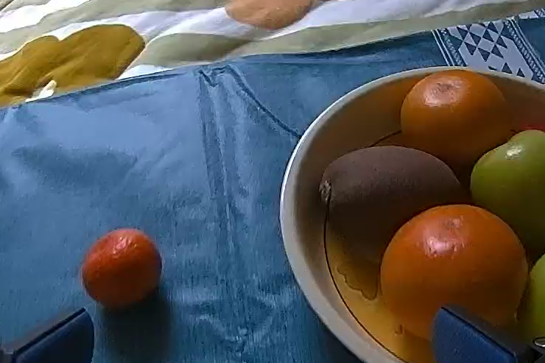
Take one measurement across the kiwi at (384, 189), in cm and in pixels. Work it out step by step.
Real size ≈ 6.0 cm
Edge pixels: (332, 228), (433, 155)
Apparent size = √((433 − 332)² + (228 − 155)²) = 125 px
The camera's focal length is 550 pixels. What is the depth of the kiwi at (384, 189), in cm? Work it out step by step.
Distance from the camera = focal length × real size / apparent size = 550 × 6.0 / 125 = 26.4 cm
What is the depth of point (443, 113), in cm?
26.7
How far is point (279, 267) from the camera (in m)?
0.27
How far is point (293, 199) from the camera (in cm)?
25.1
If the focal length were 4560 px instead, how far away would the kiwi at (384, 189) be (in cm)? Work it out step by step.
Distance from the camera = focal length × real size / apparent size = 4560 × 6.0 / 125 = 218.9 cm
